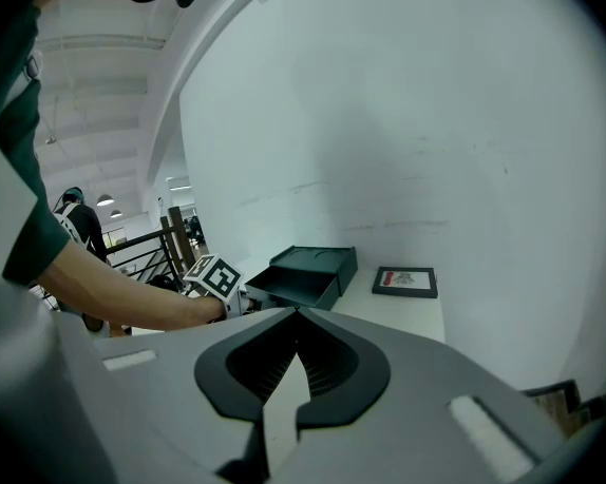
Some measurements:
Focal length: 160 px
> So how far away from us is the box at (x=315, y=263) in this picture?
Somewhere near 458mm.
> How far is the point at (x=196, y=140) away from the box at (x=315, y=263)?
1053mm or so.
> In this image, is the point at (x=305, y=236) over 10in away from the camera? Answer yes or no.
Yes
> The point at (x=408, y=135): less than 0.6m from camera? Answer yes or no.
Yes
